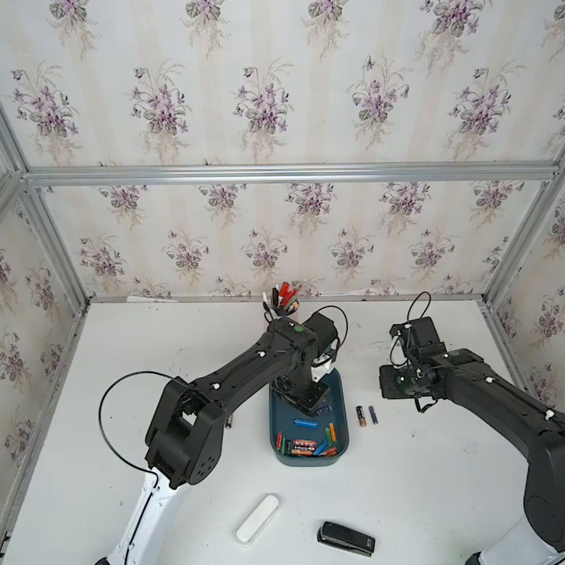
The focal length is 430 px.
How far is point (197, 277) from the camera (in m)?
1.215
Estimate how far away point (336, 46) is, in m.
0.810
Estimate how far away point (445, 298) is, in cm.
126.8
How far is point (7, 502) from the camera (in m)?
0.909
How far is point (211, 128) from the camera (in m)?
0.915
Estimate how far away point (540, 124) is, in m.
0.911
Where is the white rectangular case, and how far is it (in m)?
(266, 509), 0.827 m
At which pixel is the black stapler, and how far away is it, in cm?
(330, 533), 79.7 cm
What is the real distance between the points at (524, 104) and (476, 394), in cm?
67.3
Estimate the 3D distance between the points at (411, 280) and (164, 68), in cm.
81.7
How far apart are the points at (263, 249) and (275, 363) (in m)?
0.580
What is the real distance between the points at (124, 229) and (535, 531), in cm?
103.0
